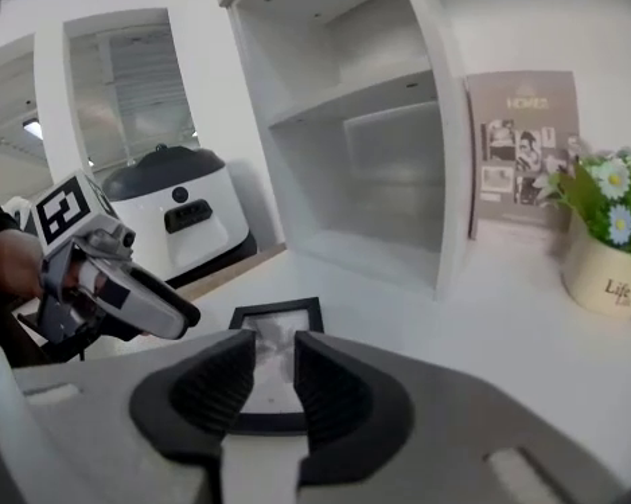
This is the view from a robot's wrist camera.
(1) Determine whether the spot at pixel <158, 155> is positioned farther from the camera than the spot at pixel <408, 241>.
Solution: Yep.
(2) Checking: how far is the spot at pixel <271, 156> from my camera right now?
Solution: 330 millimetres.
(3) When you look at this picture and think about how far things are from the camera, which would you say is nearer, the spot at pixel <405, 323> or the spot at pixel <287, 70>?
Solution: The spot at pixel <405, 323>.
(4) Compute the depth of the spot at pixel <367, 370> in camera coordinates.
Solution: 74 millimetres.
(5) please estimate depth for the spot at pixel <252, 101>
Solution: 284 millimetres.
